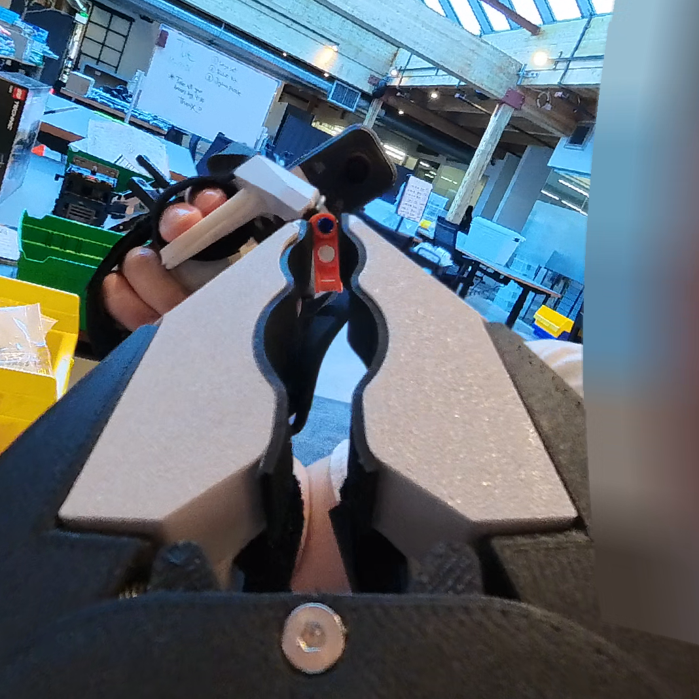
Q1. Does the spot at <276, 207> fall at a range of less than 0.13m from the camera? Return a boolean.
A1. false

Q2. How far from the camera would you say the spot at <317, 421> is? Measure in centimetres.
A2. about 245.0cm

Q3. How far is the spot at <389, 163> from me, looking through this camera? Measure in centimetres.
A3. about 30.4cm

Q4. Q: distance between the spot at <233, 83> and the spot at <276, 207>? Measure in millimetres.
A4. about 3993mm

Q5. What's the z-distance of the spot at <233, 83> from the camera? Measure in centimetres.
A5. about 356.4cm

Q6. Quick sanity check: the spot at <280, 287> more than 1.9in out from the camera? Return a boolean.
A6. true

